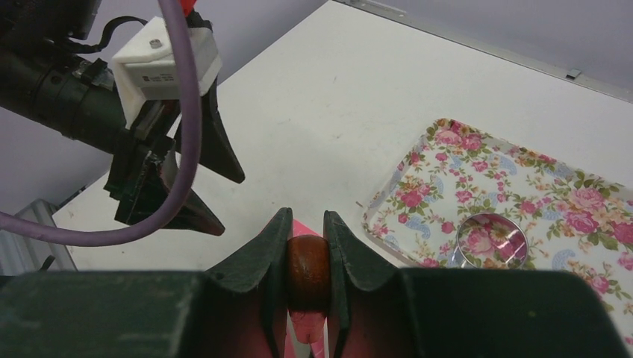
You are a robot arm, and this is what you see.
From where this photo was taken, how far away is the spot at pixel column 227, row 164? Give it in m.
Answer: ~0.319 m
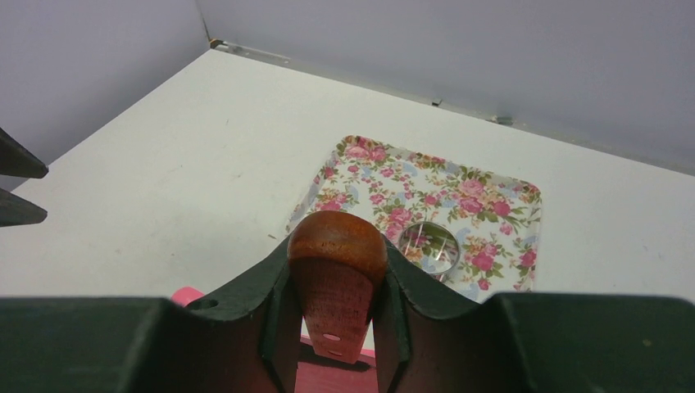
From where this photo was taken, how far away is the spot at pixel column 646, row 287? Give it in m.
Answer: ~0.403 m
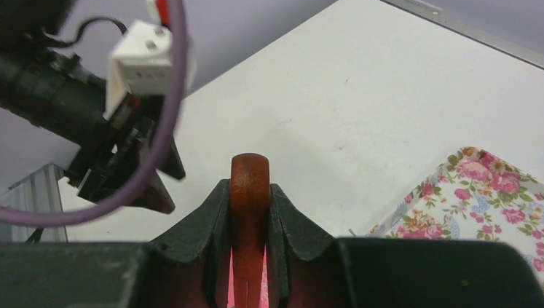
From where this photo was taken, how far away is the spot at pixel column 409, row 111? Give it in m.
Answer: ~0.463 m
